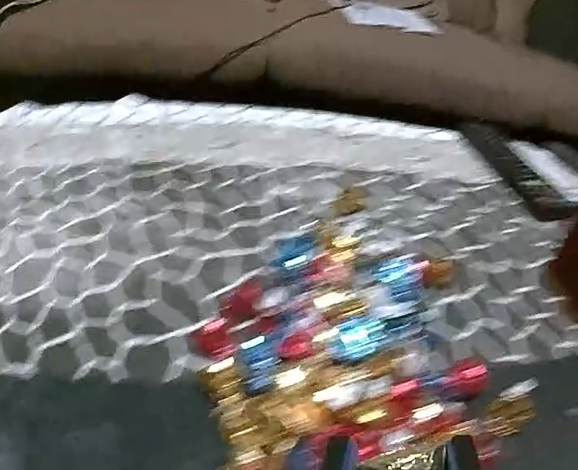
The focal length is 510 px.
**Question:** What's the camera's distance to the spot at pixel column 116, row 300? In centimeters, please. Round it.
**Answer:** around 29 cm

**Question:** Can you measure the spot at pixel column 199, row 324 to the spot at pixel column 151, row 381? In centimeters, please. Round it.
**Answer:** around 5 cm

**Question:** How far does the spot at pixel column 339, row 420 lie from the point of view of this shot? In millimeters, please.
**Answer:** around 204 mm

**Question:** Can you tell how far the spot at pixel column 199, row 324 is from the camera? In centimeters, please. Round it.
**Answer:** around 28 cm

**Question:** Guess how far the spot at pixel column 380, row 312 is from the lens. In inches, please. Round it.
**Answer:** around 10 in

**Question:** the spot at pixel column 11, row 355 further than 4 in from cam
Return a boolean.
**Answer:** true

